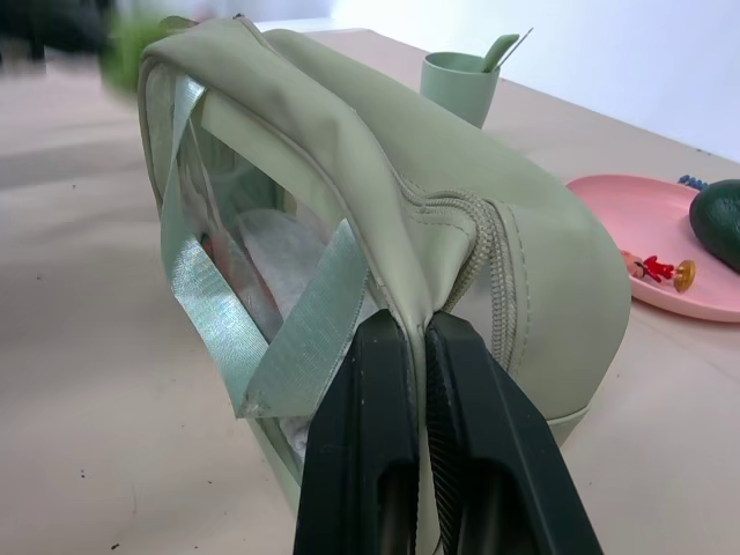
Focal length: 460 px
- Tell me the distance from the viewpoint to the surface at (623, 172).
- Roughly 19.2 in
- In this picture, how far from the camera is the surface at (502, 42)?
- Roughly 15.3 in
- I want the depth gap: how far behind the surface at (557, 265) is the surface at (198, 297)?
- Roughly 3.0 in
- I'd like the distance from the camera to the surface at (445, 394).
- Roughly 2.8 in
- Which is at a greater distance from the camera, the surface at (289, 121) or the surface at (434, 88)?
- The surface at (434, 88)
